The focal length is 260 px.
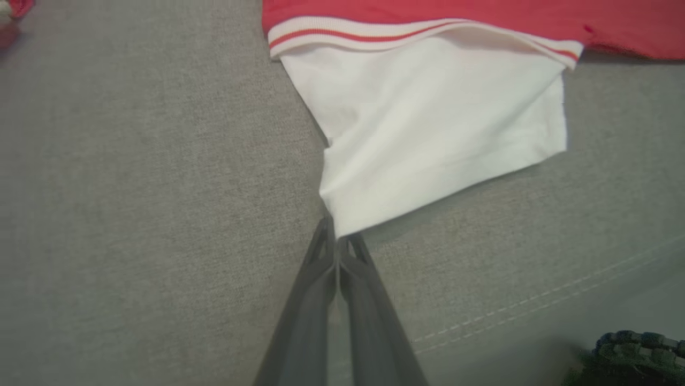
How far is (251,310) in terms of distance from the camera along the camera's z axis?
10.5 cm

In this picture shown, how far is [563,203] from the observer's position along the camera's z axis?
12.6 cm

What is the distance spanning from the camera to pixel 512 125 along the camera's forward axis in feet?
0.42

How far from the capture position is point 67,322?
0.10 metres

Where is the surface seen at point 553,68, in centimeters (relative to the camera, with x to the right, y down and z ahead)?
(11.0, -7.1, 13.1)

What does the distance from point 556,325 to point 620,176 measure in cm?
8.6

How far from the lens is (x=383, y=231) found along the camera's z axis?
11.6 cm

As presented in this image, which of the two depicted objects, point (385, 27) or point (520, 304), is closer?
point (520, 304)

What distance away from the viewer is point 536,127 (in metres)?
0.13

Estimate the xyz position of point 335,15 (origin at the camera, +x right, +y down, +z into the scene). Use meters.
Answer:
(-0.004, -0.099, 0.135)

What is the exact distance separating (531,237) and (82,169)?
208 millimetres

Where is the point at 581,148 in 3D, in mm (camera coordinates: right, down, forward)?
(126, -30, 133)

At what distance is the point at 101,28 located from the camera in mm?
136

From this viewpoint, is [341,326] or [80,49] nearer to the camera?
[341,326]

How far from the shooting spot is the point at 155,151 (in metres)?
0.12

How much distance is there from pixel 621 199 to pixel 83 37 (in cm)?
30.0

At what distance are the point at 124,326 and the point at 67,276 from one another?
3.2 cm

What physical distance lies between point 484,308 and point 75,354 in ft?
0.55

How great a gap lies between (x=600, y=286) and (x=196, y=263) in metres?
0.19

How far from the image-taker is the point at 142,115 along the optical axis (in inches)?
4.77

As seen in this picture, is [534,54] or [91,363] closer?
[91,363]
